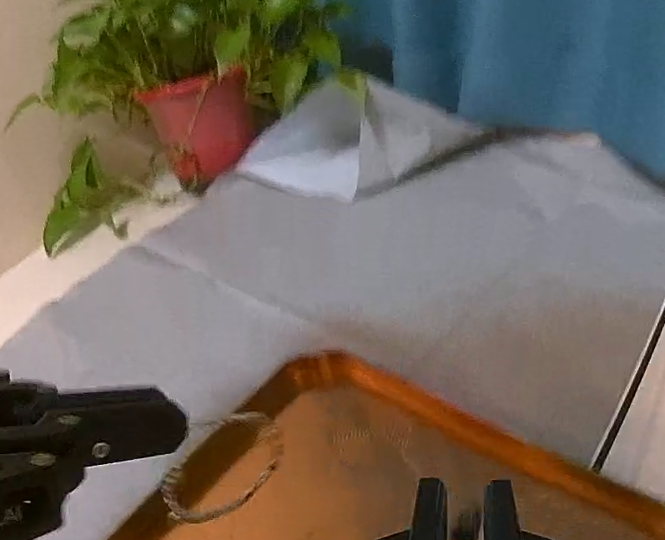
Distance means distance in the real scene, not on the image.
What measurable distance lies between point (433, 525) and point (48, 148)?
681 millimetres

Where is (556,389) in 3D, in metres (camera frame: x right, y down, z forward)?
(0.132, 0.070, 0.279)

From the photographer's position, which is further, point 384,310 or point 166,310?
point 166,310

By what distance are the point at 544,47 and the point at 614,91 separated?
9.1cm

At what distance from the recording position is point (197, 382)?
34.3 centimetres

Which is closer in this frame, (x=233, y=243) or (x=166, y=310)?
(x=166, y=310)

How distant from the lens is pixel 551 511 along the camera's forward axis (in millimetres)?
214

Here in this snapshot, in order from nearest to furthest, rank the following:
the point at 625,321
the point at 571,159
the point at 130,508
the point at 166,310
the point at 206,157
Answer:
the point at 130,508
the point at 625,321
the point at 166,310
the point at 571,159
the point at 206,157

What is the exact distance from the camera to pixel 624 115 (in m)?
0.474

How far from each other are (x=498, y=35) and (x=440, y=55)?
0.304 feet

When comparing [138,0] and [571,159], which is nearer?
[138,0]

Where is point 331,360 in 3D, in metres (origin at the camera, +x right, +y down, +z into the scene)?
(-0.001, 0.055, 0.314)

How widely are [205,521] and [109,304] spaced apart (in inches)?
10.60

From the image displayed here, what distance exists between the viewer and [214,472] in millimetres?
273

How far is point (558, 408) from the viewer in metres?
0.267

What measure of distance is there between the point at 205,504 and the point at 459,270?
255mm

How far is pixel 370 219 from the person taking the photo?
48.8 centimetres

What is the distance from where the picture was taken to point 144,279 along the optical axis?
1.566ft

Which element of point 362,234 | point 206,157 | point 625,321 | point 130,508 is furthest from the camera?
point 206,157

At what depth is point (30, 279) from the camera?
55.3 centimetres

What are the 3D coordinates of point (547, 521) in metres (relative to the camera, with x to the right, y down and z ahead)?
(0.100, 0.120, 0.210)

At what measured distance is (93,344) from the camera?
0.408 metres

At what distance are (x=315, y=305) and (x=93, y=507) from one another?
0.216 meters
